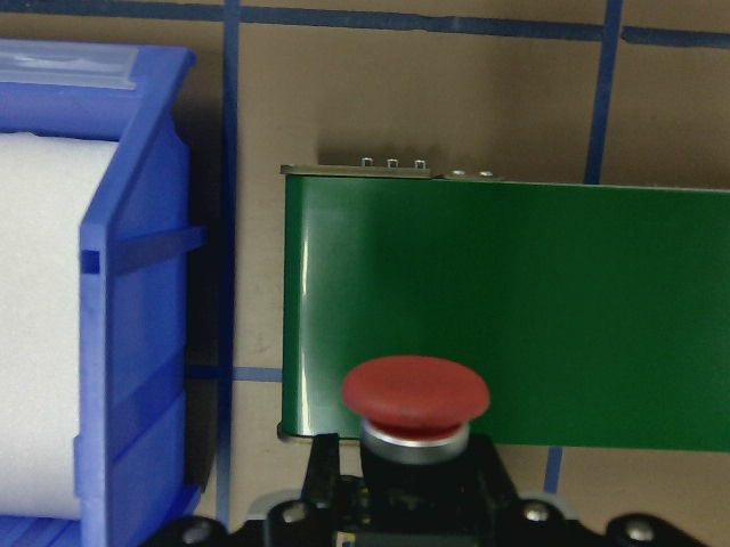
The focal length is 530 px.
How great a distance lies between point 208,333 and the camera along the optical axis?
0.373m

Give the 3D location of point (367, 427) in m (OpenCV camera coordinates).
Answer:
(0.000, 0.040, 0.138)

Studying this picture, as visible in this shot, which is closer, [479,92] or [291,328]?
[291,328]

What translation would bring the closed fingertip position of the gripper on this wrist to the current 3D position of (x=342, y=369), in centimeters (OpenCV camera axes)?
(-2.7, -0.3, 14.4)

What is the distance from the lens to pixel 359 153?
1.149 ft

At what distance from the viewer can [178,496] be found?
1.217ft

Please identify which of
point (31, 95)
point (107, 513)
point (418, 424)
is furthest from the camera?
point (31, 95)

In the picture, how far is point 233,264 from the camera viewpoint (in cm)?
36.5

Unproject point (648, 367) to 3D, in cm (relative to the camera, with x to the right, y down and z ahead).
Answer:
(16.0, 5.2, 30.1)

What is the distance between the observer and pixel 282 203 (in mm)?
357

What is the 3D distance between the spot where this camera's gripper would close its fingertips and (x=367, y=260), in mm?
149

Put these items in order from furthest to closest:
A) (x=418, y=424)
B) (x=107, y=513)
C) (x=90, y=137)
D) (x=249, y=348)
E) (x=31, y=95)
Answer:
(x=249, y=348)
(x=90, y=137)
(x=31, y=95)
(x=107, y=513)
(x=418, y=424)

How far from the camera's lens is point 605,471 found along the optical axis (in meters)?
0.387

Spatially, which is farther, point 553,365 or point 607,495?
point 607,495

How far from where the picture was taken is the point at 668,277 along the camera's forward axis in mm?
293

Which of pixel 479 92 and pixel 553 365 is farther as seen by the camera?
pixel 479 92

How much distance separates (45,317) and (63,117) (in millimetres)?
126

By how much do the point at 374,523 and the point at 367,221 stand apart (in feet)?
0.648

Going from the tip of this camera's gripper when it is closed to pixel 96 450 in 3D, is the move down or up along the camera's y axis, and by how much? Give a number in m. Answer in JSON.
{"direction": "down", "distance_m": 0.021}

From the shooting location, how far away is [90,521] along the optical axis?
24.2 cm

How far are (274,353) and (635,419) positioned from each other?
0.766ft

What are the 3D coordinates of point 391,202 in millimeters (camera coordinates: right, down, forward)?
(13, -40, 287)

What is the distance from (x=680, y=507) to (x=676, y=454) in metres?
0.043

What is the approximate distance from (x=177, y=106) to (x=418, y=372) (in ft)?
0.916

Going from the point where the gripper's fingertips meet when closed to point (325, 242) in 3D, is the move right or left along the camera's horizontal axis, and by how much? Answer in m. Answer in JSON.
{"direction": "left", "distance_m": 0.036}

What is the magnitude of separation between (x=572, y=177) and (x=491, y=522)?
0.290 meters

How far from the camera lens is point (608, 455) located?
0.385m
